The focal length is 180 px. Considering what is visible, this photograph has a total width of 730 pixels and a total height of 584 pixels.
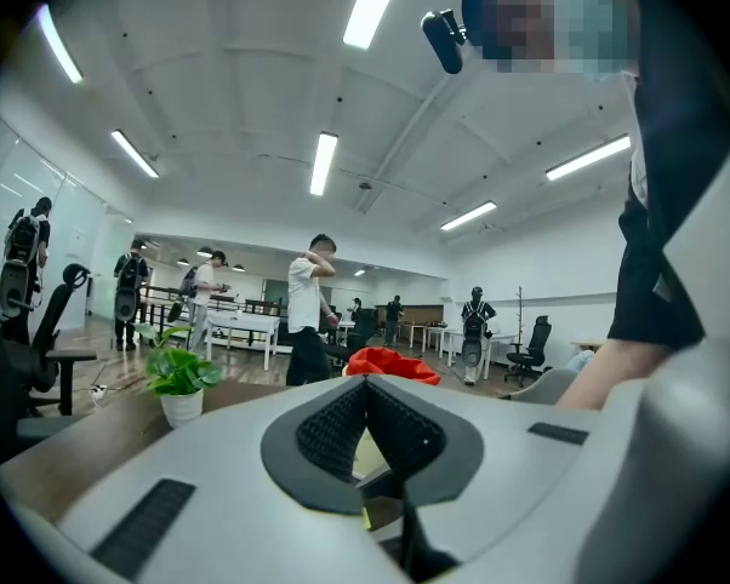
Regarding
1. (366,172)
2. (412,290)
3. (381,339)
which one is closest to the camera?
(366,172)

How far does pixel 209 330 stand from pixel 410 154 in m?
3.86

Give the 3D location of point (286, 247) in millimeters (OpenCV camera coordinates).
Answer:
(-1602, -902, 3505)

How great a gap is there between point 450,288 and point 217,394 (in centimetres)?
511.0

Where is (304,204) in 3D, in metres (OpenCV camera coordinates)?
(-1.317, -1.931, 3.653)

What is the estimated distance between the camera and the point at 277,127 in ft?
6.57

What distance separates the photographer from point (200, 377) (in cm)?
30.4

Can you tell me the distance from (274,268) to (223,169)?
3.37 m

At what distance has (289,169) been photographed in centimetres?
287.8

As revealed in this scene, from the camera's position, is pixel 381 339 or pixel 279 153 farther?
pixel 381 339

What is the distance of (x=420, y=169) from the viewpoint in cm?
264.9

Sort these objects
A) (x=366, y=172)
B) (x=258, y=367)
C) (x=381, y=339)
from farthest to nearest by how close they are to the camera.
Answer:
(x=381, y=339), (x=366, y=172), (x=258, y=367)

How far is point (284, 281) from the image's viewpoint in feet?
18.59

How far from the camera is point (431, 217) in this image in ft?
13.20

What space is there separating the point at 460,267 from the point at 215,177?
248.11 inches

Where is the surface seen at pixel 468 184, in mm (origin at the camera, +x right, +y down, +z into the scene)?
(1897, -1931, 2773)

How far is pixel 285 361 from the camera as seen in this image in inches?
115.63

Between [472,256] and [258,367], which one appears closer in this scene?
[258,367]

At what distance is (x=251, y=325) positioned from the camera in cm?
233.4

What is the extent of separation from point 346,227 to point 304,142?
1.93 meters

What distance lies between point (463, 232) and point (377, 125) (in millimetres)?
3093

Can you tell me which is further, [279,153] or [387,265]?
[387,265]

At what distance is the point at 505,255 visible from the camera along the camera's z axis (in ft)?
11.05
